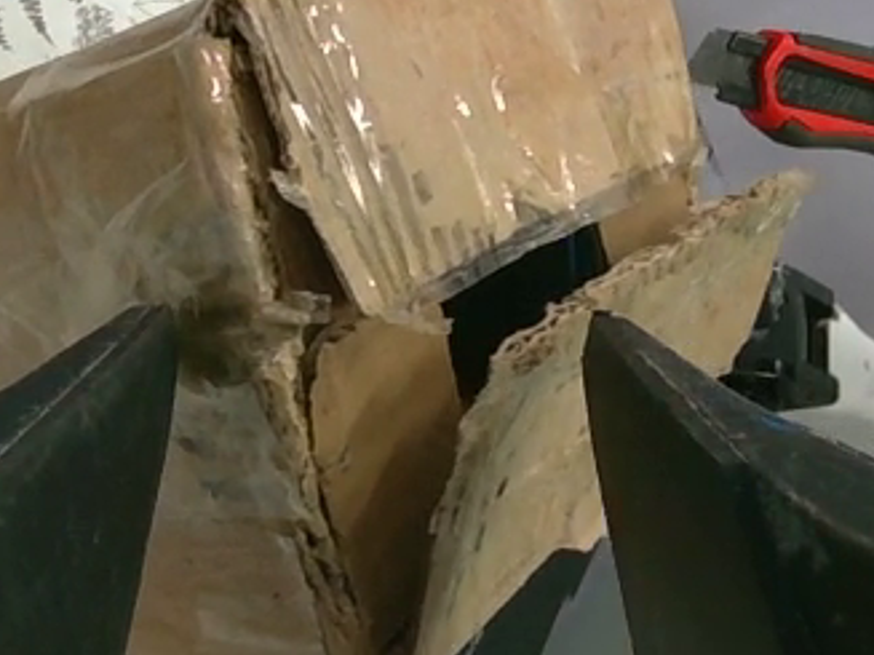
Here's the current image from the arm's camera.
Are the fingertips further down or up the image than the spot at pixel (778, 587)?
up

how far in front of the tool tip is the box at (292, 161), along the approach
about 1.1 cm

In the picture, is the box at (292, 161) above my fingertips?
yes

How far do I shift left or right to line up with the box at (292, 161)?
1.1 cm to the left

